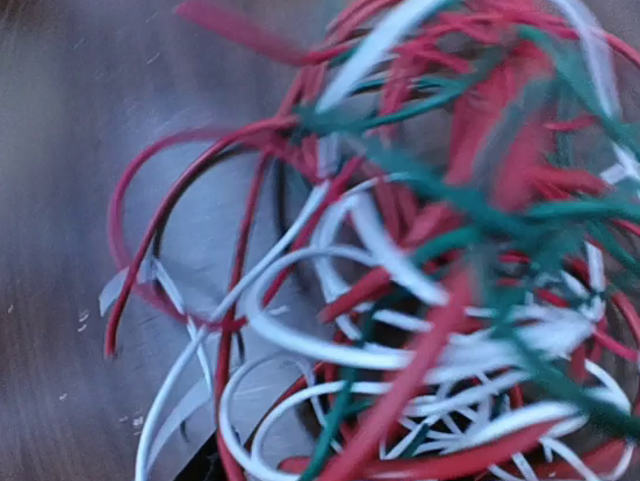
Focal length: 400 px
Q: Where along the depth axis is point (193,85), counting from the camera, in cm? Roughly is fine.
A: approximately 14 centimeters
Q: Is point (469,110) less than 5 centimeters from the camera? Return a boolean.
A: false
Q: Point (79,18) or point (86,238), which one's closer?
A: point (86,238)
